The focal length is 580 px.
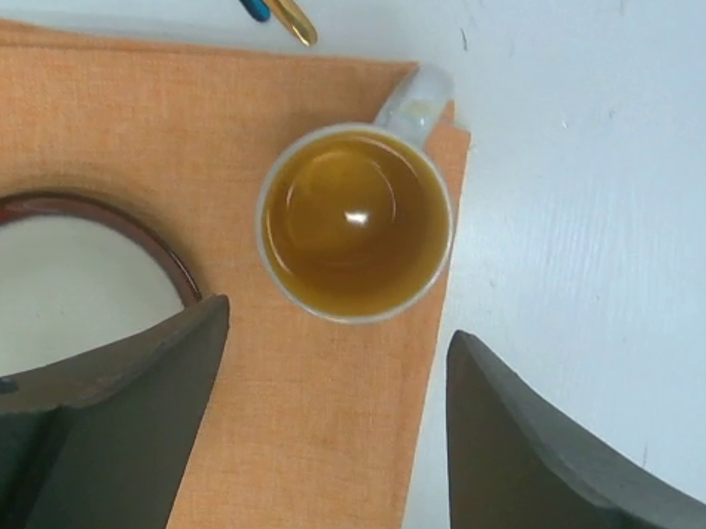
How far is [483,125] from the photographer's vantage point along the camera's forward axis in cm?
37.4

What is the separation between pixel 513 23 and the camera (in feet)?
1.194

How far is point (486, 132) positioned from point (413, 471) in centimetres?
23.5

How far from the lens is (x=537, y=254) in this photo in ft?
1.285

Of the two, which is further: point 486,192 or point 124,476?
point 486,192

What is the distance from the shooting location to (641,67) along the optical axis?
380 millimetres

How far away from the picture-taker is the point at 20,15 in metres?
0.328

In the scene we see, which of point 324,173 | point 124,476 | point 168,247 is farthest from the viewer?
point 168,247

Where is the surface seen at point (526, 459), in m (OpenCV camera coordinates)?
(0.024, 0.027, 0.083)

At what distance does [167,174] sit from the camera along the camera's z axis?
35.6cm

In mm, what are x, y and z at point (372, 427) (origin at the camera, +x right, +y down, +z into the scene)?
(12, 109, 397)

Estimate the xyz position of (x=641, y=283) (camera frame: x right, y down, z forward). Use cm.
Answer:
(19.1, 1.2, 40.1)

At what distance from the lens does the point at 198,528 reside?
0.398 metres

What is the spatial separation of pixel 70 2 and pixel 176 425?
1.050 ft

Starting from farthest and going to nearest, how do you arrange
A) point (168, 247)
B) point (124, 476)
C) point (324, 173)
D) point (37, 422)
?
point (168, 247)
point (324, 173)
point (124, 476)
point (37, 422)

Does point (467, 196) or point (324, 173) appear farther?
point (467, 196)

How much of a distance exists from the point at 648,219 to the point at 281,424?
0.916 ft

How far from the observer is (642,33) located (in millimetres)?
377

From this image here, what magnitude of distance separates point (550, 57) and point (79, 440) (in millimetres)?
374

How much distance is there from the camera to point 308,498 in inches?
15.81

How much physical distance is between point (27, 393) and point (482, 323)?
1.151ft

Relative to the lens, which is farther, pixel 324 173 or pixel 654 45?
pixel 654 45

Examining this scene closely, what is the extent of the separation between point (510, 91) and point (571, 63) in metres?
0.043
